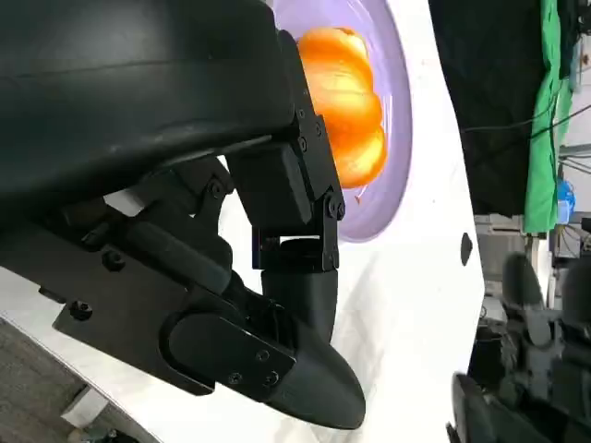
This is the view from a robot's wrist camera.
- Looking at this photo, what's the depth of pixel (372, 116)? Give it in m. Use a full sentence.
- Measured from the camera, pixel (372, 116) is 0.213 m away.
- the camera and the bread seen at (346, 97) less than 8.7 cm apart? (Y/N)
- N
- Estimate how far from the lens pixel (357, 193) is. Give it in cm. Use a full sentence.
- Pixel (357, 193) lies at roughly 30.2 cm from the camera.
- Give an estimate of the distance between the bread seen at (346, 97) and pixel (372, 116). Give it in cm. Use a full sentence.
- The straight-line distance between the bread seen at (346, 97) and pixel (372, 116) is 2.2 cm.
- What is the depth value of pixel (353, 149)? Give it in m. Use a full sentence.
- Pixel (353, 149) is at a depth of 0.211 m.
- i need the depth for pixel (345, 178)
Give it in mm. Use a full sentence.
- Relative to the camera, pixel (345, 178) sits at a depth of 215 mm.
